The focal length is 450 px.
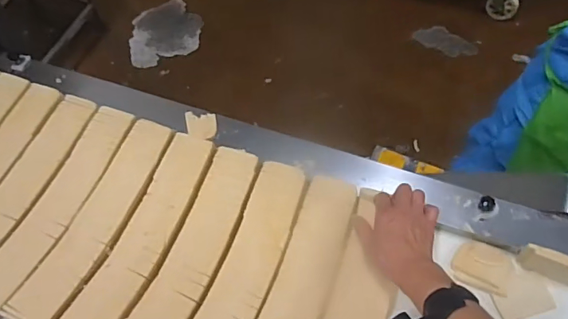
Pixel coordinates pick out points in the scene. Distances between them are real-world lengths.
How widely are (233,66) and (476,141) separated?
149.4cm

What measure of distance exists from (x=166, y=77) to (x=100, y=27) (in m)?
0.49

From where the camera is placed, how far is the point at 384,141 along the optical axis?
7.012 ft

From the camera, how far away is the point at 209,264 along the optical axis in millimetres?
653

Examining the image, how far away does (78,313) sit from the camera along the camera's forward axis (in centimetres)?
64.6

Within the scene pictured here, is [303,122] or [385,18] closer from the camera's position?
[303,122]

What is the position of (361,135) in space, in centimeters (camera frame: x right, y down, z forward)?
(36.6, -11.2, 210.8)

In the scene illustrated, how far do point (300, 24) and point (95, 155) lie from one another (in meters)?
2.09

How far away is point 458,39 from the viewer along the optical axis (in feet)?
7.54

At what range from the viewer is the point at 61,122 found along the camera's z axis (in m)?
0.85

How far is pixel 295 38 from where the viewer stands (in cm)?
258.8

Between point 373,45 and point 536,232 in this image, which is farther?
point 373,45

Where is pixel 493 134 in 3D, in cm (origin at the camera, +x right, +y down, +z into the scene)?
(44.1, -5.2, 93.2)

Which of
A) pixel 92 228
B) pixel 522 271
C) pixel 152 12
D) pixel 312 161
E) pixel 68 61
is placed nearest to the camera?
pixel 522 271

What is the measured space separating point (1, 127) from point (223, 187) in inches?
18.96

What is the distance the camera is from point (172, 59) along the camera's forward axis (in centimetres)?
226.4

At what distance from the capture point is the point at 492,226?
0.68 metres

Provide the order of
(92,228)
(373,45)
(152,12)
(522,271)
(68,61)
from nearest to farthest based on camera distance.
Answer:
(522,271) → (92,228) → (68,61) → (152,12) → (373,45)

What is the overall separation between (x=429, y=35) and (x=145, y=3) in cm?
156.3

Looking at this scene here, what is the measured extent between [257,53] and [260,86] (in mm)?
299

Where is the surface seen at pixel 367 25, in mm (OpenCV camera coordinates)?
(495, -788, 2661)

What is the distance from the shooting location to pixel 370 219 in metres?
0.63

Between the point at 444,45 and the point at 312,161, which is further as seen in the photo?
the point at 444,45
